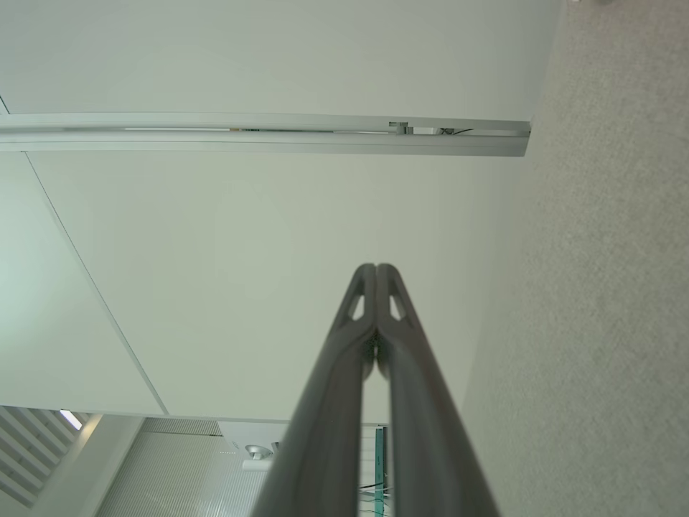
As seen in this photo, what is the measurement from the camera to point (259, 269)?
0.865m

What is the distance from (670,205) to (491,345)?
0.304 m

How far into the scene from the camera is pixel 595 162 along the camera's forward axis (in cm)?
21.4

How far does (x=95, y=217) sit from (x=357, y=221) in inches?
22.86

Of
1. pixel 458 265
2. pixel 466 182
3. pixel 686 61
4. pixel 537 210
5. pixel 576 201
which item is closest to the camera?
pixel 686 61

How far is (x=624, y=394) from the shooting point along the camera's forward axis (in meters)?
0.180

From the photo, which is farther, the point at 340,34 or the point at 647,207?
the point at 340,34

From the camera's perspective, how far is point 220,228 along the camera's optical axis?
80.7 centimetres

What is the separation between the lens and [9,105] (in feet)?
2.270

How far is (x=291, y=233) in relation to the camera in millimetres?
795

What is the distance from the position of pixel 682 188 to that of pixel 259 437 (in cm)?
172.0

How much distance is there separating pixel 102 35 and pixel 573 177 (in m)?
0.748

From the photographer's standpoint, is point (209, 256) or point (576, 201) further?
point (209, 256)

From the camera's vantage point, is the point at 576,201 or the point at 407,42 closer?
the point at 576,201

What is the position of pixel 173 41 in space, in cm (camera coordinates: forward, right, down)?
(60.1, -28.4, -36.2)

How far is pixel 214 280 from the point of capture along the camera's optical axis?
90.0 centimetres

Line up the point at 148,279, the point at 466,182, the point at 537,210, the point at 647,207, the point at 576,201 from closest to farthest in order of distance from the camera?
the point at 647,207 → the point at 576,201 → the point at 537,210 → the point at 466,182 → the point at 148,279

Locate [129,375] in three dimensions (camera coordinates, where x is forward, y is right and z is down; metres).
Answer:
(1.159, -0.670, 0.367)

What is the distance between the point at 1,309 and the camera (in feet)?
3.382

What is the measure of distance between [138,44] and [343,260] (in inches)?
21.47

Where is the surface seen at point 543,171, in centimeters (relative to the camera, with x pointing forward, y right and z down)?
(29.4, 17.6, -7.8)

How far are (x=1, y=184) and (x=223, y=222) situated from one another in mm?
487

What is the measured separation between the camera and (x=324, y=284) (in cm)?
87.4
